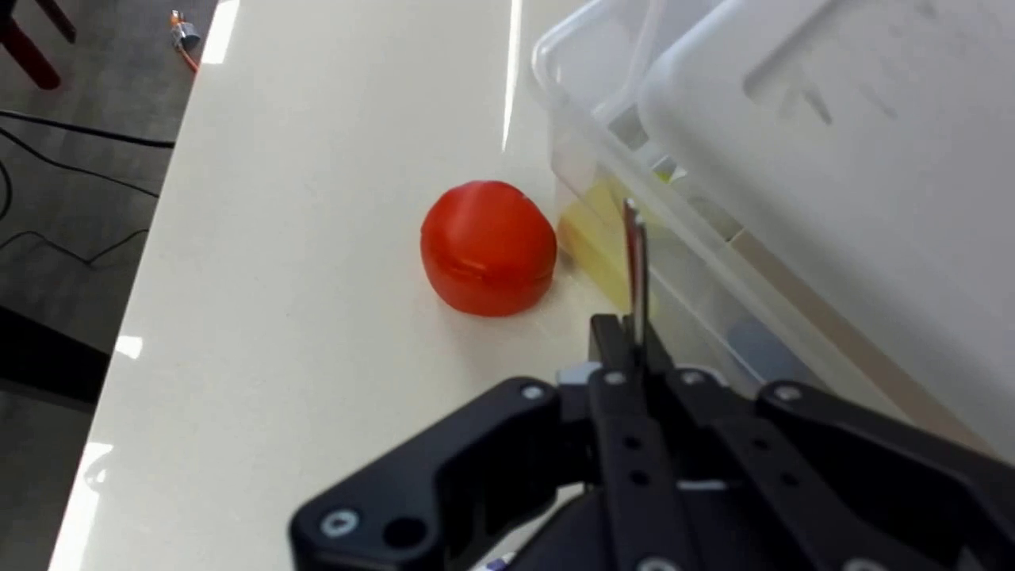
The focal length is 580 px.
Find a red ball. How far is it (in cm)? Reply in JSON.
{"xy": [488, 243], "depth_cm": 23.1}
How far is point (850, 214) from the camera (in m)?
0.15
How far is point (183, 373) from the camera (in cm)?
24.2
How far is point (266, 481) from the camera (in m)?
0.23
